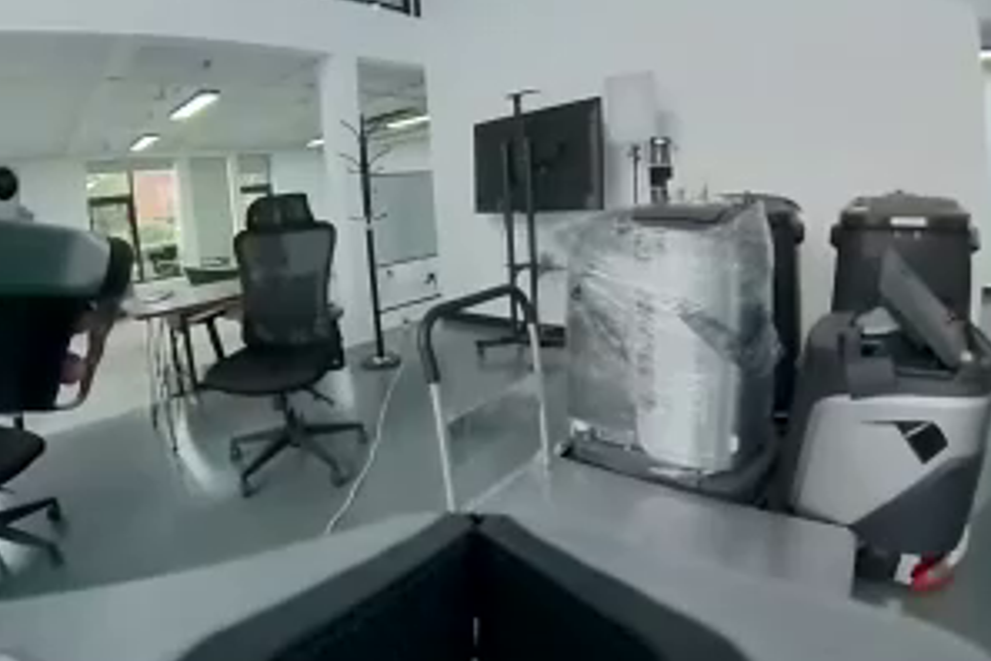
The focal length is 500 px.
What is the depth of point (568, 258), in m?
1.766
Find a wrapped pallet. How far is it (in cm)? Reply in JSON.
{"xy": [675, 338], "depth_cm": 149.8}
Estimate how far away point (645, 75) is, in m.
2.609
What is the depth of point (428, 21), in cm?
428.5
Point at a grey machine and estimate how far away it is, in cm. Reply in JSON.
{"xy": [909, 405], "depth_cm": 103.4}
